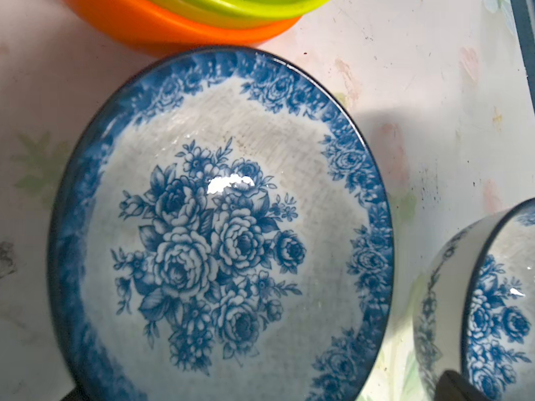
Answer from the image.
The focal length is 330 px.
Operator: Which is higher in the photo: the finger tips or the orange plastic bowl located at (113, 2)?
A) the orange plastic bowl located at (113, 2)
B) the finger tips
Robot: A
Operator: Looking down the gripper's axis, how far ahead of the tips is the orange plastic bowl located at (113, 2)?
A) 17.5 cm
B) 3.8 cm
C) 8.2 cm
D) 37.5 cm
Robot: B
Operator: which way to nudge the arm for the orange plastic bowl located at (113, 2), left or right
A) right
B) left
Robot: B
